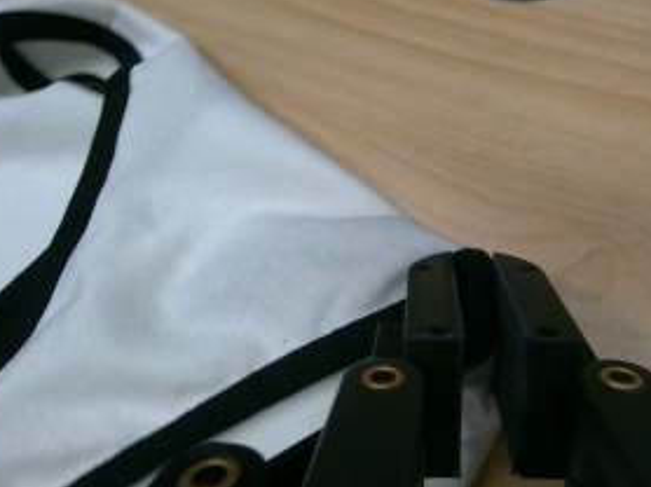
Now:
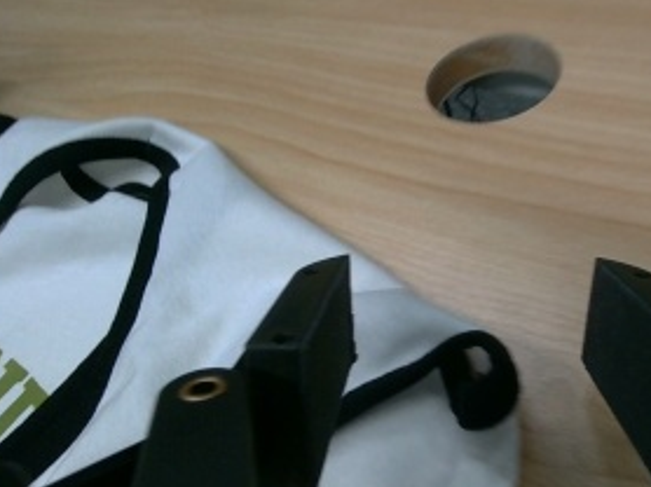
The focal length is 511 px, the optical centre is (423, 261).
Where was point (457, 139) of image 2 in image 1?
[494, 16]
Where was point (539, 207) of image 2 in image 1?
[582, 87]
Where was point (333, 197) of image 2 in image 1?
[358, 66]
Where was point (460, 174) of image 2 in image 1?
[497, 50]
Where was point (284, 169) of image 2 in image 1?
[302, 34]
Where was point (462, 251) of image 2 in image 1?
[499, 125]
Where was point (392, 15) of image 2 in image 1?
out of view
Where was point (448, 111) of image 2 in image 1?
out of view
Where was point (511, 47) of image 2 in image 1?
out of view
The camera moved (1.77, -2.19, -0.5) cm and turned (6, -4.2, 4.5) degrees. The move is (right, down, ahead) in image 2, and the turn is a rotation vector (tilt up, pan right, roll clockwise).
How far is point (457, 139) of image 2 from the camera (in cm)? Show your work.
Match in image 1: (494, 16)
Lens distortion: small
With the camera's turn undone = (494, 16) rotated by (-6, 4.2, -4.5) degrees = (512, 71)
Shift in y = 71 - 139 = -68 px
Pixels from centre = 71 - 261 = -190 px
Depth = (focal length × move down - pixels from centre × move ahead) / shift = (511 × (-2.19) - (-190) × (-0.5)) / (-68) = (-1119.09 - 95) / (-68) = -1214.09 / (-68) = 17.9 cm
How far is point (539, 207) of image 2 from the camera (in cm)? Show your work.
Match in image 1: (582, 87)
Lens distortion: small
With the camera's turn undone = (582, 87) rotated by (-6, 4.2, -4.5) degrees = (606, 128)
Shift in y = 128 - 207 = -79 px
Pixels from centre = 128 - 261 = -133 px
Depth = (focal length × move down - pixels from centre × move ahead) / shift = (511 × (-2.19) - (-133) × (-0.5)) / (-79) = (-1119.09 - 66.5) / (-79) = -1185.59 / (-79) = 15.0 cm
